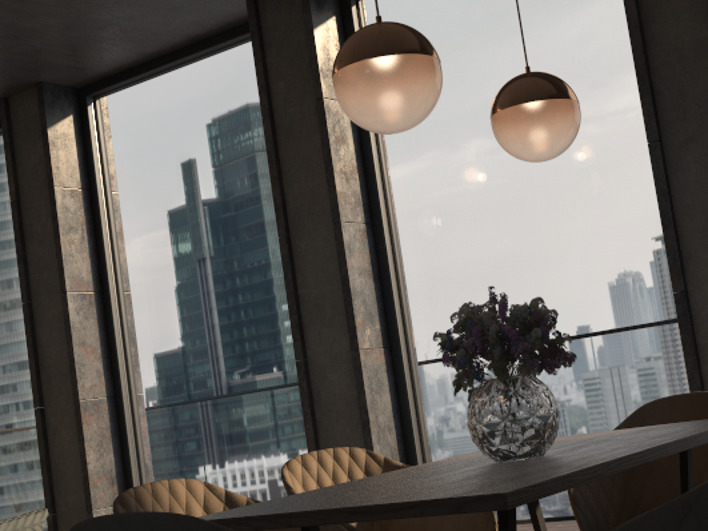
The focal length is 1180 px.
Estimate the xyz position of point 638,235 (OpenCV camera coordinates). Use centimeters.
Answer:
(121, -13, 495)

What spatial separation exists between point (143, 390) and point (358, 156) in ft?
6.43

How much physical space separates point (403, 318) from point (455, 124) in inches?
37.5

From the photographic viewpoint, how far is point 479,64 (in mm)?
5414

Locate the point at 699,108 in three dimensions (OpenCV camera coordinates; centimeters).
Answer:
(134, -61, 453)

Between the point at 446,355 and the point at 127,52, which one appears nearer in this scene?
the point at 446,355

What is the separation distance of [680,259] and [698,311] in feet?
0.70

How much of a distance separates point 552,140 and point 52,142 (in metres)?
4.31

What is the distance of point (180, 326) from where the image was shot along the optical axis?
6.49m

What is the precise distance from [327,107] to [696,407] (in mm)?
2572

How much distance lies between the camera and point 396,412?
219 inches

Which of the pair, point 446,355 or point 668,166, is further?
point 668,166

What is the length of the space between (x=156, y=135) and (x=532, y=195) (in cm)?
238

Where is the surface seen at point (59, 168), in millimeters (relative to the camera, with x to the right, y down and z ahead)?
(-1652, -542, 6720)

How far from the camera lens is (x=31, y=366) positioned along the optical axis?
676 cm

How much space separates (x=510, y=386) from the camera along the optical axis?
8.76 feet

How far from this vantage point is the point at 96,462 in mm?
6536

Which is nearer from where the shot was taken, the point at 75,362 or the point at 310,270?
the point at 310,270

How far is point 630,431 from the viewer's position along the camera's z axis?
10.4 feet

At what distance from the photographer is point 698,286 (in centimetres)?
452

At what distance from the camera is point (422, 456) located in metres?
5.57

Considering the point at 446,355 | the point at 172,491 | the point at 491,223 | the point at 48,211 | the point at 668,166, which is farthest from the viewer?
the point at 48,211

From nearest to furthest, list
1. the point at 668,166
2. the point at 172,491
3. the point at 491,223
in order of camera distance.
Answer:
the point at 172,491 < the point at 668,166 < the point at 491,223
